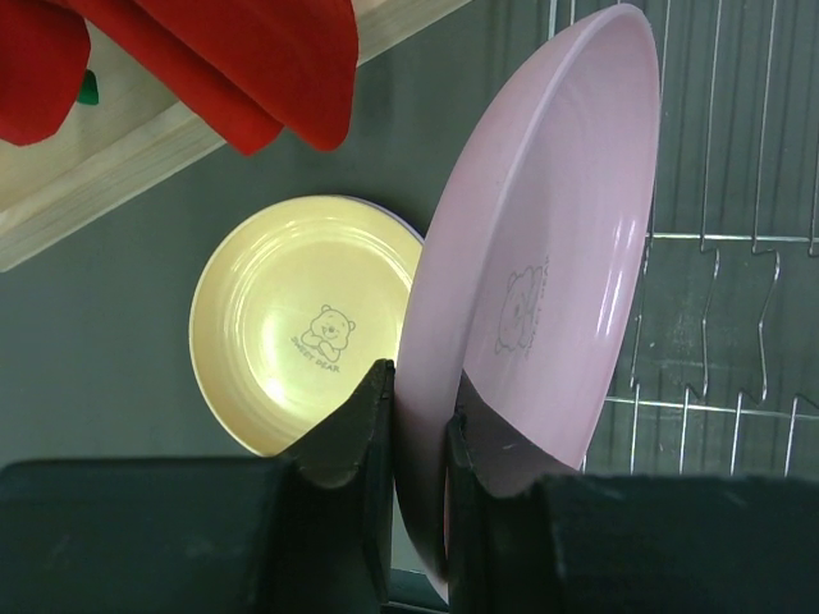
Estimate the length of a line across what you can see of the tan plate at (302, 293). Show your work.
Real size: about 19.5 cm
Opposite edges: (202, 390), (398, 221)
Apparent size = sqrt((398 - 202)^2 + (390 - 221)^2) = 259 px
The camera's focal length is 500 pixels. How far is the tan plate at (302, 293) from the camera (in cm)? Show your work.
Depth = focal length * real size / apparent size = 500 * 19.5 / 259 = 37.6 cm
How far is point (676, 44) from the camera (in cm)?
33.3
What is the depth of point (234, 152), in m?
0.408
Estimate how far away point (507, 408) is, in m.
0.194
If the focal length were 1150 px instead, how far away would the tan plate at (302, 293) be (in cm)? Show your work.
Depth = focal length * real size / apparent size = 1150 * 19.5 / 259 = 86.6 cm
